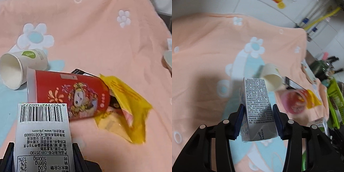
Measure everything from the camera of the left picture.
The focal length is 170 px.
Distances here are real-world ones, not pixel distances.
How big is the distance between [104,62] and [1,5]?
1.041 ft

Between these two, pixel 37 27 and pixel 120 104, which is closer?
pixel 120 104

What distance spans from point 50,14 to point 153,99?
33.6 centimetres

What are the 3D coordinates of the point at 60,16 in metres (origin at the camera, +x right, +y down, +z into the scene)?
(-0.062, -0.192, 0.446)

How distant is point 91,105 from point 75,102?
2.6 cm

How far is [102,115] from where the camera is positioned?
0.893ft

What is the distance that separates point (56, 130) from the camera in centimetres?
11.5

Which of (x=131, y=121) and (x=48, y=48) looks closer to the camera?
(x=131, y=121)

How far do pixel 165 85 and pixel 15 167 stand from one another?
35.7 cm

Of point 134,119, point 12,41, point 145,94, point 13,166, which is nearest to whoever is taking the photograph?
point 13,166

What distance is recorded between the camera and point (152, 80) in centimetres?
36.7

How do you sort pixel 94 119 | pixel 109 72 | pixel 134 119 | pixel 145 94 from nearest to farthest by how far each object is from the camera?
pixel 134 119, pixel 94 119, pixel 145 94, pixel 109 72

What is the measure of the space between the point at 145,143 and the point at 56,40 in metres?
0.34

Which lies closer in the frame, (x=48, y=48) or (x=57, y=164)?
(x=57, y=164)

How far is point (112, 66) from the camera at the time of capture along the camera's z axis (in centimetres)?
40.2

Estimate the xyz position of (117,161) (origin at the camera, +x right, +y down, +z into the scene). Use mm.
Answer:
(47, 97, 213)

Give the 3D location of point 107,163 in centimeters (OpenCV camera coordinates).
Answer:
(3.2, 9.9, 20.8)

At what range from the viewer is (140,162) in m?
0.21

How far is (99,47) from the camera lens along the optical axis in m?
0.43

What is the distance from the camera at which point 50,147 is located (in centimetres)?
10.2

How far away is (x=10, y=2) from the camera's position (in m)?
0.40

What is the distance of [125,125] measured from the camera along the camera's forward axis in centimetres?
25.8
